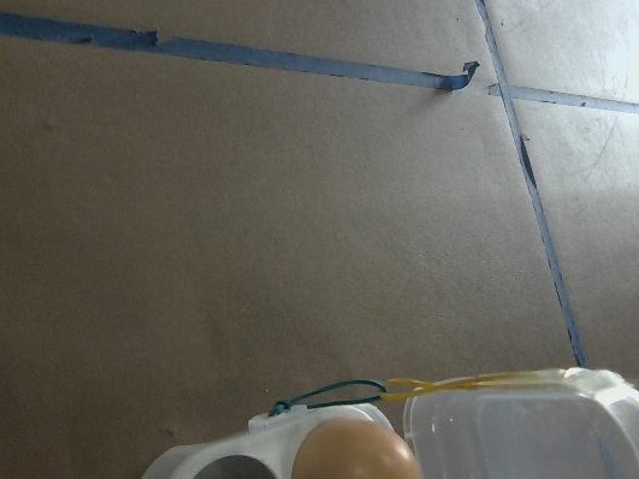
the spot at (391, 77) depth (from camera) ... 0.35 m
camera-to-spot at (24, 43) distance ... 0.22 m
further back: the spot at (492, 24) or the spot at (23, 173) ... The spot at (492, 24)
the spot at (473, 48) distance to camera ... 0.41 m
